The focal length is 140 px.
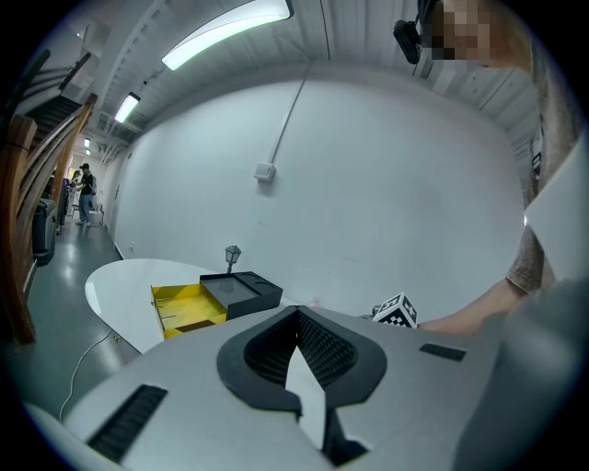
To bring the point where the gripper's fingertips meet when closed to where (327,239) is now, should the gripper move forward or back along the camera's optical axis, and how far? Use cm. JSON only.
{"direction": "forward", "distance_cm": 50.0}

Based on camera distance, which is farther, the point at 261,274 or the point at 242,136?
the point at 242,136

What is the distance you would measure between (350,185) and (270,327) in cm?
65.5

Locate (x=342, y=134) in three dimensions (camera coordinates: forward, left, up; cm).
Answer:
(61.1, -25.6, 53.3)

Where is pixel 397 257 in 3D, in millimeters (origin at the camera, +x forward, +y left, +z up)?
(527, -455, -93)

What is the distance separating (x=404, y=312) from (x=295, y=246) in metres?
0.496

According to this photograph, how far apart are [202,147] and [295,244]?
1.049 m

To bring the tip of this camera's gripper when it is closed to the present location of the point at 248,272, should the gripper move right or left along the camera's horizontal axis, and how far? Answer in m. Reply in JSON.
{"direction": "left", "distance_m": 0.222}

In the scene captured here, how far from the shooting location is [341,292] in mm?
579

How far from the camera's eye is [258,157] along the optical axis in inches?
28.43

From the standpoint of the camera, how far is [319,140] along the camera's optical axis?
2.100 feet

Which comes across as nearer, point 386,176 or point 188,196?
point 386,176

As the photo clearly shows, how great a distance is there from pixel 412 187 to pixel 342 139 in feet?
1.379

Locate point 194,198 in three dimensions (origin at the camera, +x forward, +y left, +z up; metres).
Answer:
(0.835, 0.696, 0.266)

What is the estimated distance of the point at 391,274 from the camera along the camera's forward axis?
52.9 centimetres

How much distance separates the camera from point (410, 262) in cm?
50.7

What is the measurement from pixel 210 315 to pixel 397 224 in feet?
2.603

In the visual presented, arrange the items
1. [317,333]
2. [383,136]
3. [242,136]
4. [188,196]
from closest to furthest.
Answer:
[317,333], [383,136], [242,136], [188,196]

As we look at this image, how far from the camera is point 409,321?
188mm

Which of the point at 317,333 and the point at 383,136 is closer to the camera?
the point at 317,333

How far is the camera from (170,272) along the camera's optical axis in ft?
1.645

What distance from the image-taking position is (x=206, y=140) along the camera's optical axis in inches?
33.85

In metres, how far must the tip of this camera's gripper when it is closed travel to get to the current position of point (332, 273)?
0.525

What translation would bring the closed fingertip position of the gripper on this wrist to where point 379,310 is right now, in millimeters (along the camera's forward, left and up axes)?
(140, -177, -108)

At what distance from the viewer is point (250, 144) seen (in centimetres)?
74.2

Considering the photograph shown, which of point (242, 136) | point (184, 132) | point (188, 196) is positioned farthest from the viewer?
point (184, 132)

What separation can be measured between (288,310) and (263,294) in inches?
15.33
